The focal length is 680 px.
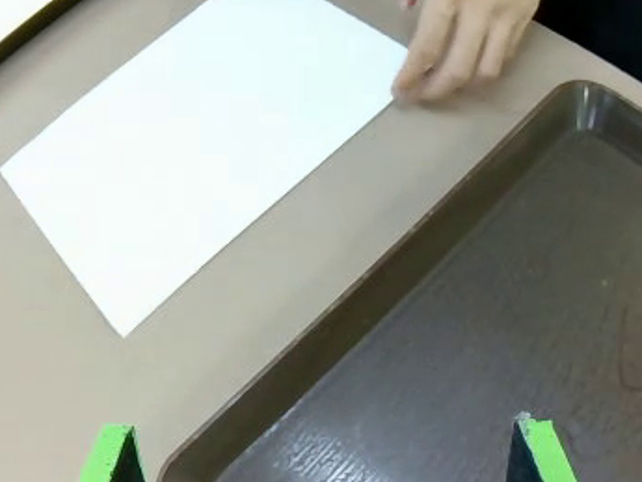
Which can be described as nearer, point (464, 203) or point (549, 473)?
point (549, 473)

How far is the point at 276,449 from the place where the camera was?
384 mm

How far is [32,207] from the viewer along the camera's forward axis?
0.476 metres

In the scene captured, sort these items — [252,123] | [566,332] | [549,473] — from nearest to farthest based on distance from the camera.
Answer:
1. [549,473]
2. [566,332]
3. [252,123]

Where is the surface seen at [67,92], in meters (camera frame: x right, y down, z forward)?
(-0.204, -0.120, 0.514)

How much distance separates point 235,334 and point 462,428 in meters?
0.151

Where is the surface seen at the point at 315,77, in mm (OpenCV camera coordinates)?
(-4, -119, 482)

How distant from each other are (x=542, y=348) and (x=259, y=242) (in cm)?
19.1

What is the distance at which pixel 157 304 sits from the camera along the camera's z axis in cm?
42.6

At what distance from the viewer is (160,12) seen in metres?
0.533

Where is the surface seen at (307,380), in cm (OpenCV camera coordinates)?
(-0.7, 8.0, 38.5)

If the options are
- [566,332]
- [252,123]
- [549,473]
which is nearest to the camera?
[549,473]

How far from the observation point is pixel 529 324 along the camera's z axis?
37.8 centimetres

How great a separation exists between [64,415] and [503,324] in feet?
0.897

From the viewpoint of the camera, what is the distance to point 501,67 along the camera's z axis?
0.461 m

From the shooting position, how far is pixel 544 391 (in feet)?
1.162

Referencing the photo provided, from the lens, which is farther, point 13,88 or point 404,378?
point 13,88

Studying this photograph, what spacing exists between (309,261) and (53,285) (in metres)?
0.178

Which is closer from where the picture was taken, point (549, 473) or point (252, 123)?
point (549, 473)

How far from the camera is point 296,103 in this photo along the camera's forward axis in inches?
18.68

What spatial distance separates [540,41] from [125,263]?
0.334m

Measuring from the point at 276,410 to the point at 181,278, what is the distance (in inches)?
4.24

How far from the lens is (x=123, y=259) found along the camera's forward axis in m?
0.437
